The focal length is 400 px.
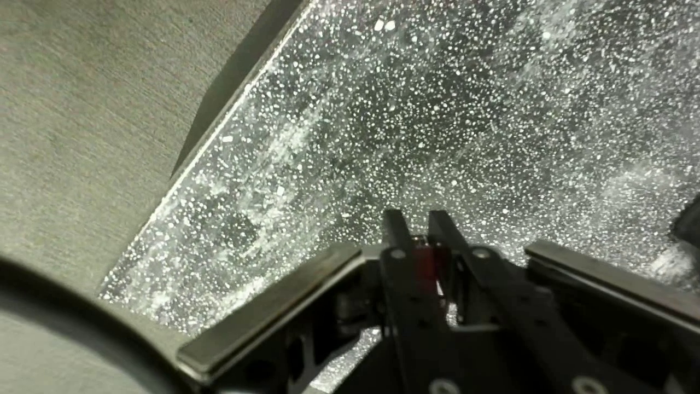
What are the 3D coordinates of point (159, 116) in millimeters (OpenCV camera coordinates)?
(-458, -194, 967)

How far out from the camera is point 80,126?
93.9 centimetres

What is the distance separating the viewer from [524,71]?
10.51 inches

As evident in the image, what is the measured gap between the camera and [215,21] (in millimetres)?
907

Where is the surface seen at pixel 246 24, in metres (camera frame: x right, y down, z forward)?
(-0.239, -0.397, 0.924)

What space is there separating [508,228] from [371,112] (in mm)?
150

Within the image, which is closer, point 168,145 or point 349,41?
point 349,41

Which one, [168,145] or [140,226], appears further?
[168,145]

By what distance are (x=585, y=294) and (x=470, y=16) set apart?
19.2 cm

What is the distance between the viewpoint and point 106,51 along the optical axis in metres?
0.89

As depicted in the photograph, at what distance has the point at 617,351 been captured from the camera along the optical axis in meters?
0.11

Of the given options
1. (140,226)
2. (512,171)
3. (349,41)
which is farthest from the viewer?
(512,171)

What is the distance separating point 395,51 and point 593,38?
0.455 ft

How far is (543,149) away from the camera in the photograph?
0.966 feet

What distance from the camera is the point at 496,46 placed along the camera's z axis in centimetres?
25.6

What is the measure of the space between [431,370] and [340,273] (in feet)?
0.16

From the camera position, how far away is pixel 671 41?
11.10 inches

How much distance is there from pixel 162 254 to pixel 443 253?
0.20 m

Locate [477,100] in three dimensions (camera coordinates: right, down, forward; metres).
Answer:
(0.085, -0.065, 0.268)

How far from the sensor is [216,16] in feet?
2.96

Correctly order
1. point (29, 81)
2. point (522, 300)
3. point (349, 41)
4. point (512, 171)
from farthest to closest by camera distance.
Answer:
1. point (29, 81)
2. point (512, 171)
3. point (349, 41)
4. point (522, 300)

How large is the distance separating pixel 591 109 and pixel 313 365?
0.28m

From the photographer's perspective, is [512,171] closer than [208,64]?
Yes
